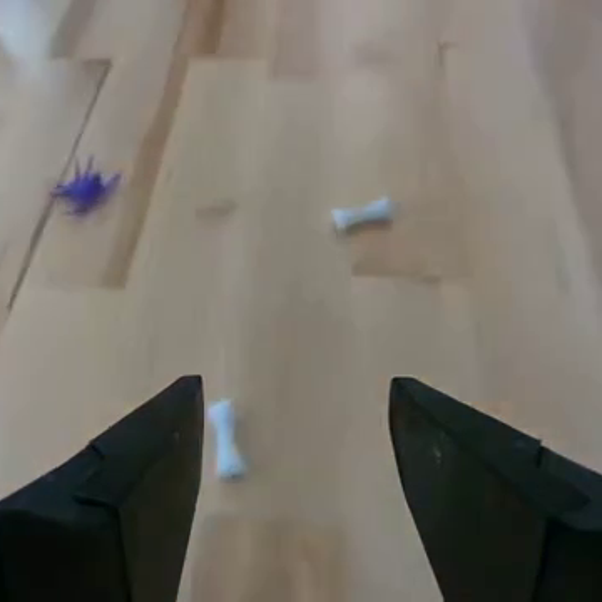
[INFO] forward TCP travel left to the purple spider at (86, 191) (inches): 6
